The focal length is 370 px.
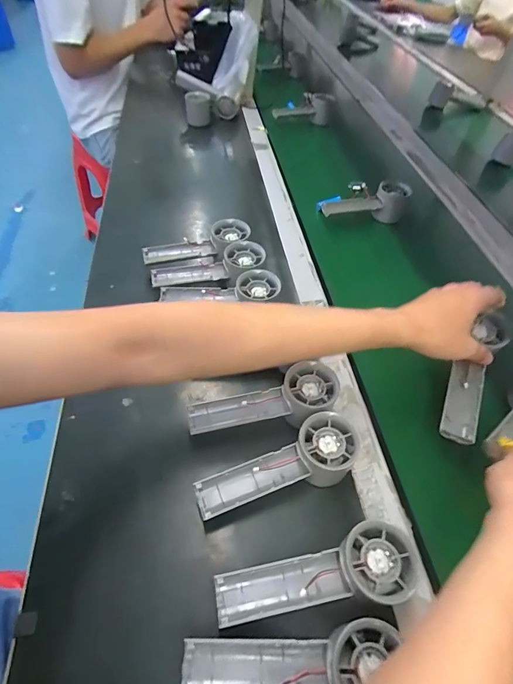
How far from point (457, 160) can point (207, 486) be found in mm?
1343

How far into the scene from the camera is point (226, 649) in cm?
27.1

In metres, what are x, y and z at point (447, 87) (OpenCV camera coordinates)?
(0.515, -0.688, 1.002)

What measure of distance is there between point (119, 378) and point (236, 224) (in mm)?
338

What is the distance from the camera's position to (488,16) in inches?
61.12

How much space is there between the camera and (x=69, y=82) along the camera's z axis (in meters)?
1.06

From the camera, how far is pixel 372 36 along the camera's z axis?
1.39 m

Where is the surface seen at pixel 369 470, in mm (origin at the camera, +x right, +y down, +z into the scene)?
(118, 134, 387)

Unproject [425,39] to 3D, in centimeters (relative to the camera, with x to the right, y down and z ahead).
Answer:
(67.1, -120.1, 147.2)

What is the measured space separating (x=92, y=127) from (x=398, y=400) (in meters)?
1.20

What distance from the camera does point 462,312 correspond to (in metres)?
0.36

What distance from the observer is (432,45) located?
1479 millimetres

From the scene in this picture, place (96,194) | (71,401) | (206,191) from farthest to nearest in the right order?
(96,194) > (206,191) > (71,401)

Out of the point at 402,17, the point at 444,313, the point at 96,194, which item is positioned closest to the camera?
the point at 444,313

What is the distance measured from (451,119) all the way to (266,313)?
1167 millimetres

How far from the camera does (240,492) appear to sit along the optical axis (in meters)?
0.35

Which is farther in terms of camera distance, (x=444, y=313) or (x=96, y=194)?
(x=96, y=194)

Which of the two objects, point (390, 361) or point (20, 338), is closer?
point (20, 338)

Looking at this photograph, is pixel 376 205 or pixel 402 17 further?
pixel 402 17

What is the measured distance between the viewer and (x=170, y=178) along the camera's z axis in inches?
31.53

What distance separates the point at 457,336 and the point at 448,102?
1028 millimetres

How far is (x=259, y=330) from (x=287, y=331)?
27 millimetres

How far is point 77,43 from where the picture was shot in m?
0.88
